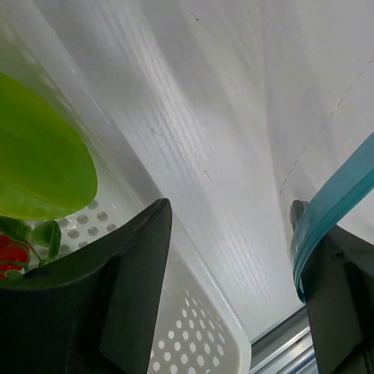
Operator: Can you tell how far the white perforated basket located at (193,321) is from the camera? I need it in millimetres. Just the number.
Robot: 273
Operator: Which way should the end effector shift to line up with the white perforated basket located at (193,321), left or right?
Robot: left
